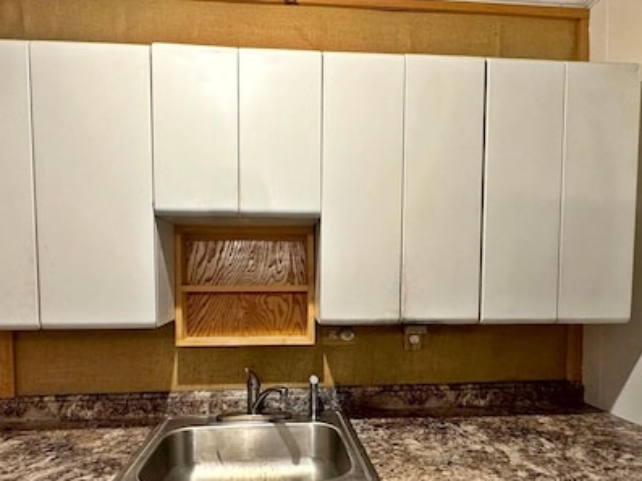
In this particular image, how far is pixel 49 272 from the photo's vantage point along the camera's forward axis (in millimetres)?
1288

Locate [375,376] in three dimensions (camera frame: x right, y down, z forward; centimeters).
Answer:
(21, 52, 169)

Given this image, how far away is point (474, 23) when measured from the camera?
1.85m

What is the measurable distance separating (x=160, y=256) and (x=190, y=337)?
37 centimetres

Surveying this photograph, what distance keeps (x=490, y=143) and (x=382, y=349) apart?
0.80m

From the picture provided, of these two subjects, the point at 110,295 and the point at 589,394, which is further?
the point at 589,394

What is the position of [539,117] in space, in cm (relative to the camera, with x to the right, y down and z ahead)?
(66, -36, 148)

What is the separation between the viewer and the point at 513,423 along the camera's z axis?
152 centimetres

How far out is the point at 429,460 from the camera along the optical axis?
3.90 ft

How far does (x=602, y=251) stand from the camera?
57.7 inches

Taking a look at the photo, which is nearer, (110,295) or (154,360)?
(110,295)

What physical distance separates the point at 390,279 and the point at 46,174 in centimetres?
104

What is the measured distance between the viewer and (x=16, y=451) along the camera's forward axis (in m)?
1.24

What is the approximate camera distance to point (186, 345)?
1.58 metres

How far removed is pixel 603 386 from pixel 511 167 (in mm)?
902

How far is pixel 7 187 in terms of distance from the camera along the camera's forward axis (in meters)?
1.29

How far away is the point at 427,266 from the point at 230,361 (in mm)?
787

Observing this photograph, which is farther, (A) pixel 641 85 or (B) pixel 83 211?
(A) pixel 641 85

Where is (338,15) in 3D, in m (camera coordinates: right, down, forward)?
(0.06, -0.80, 1.78)

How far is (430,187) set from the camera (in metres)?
1.43

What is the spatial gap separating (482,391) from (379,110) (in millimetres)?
1097
